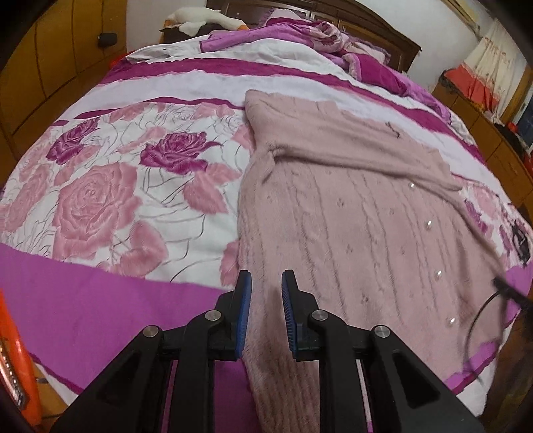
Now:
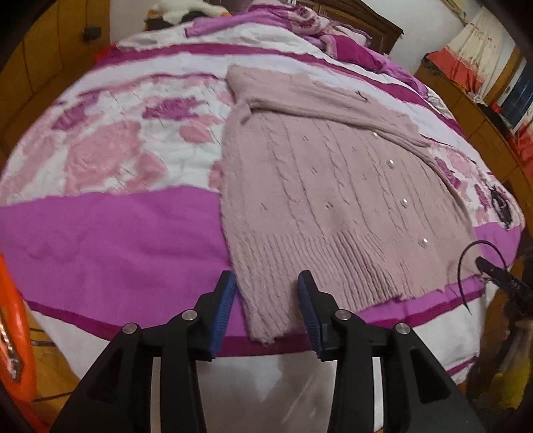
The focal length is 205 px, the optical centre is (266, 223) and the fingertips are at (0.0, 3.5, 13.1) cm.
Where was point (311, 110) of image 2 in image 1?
[346, 158]
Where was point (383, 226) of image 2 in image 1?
[415, 312]
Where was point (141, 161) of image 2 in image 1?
[136, 233]
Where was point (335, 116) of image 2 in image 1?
[371, 164]
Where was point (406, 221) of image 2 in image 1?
[437, 298]
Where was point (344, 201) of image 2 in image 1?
[380, 289]
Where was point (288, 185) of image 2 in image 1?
[319, 277]
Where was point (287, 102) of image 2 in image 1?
[318, 148]
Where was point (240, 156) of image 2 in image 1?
[260, 233]
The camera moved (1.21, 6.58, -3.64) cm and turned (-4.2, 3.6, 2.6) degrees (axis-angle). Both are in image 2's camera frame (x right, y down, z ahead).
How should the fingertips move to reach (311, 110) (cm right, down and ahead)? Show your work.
Same point in image 1: (346, 158)
Lens distortion: too large to triangulate
Depth by eye ≈ 26.5 cm
Right of the camera ≈ 6.7 cm
Down from the camera ≈ -16.6 cm
From the fingertips = (right, down, depth) − fingertips = (6.7, -16.6, 26.5) − (0.0, 3.5, 13.1) = (6.7, -20.1, 13.4) cm
Is that point where the fingertips would close? no
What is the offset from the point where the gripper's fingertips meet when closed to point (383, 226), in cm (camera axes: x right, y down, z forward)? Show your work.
Same point in image 1: (415, 312)
Lens distortion: too large to triangulate
Depth by eye ≈ 19.6 cm
Right of the camera ≈ 12.6 cm
Down from the camera ≈ 0.3 cm
From the fingertips = (right, down, depth) − fingertips = (12.6, 0.3, 19.6) − (0.0, 3.5, 13.1) = (12.6, -3.2, 6.5) cm
Is that point where the fingertips would close? no
